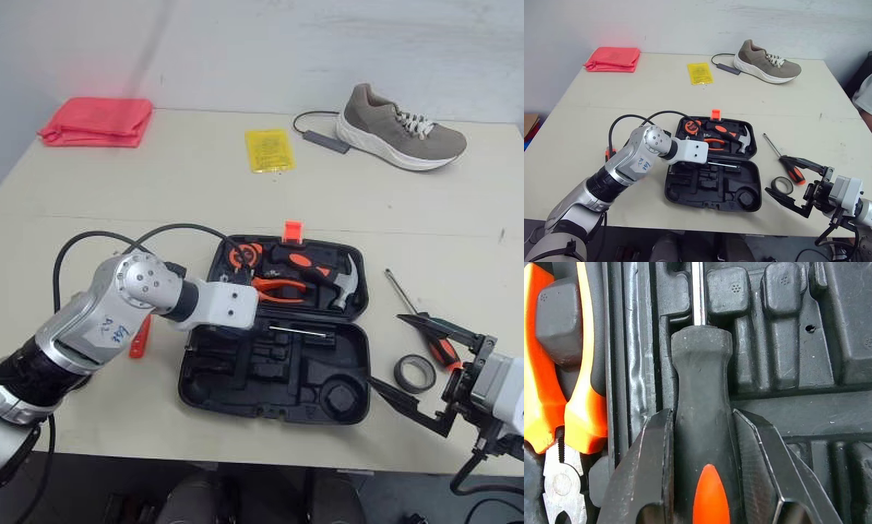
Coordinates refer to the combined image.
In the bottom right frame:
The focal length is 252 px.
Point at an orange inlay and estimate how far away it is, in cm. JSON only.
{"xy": [701, 502], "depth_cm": 7.5}
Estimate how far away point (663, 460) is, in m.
0.066
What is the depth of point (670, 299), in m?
0.105
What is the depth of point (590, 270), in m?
0.110
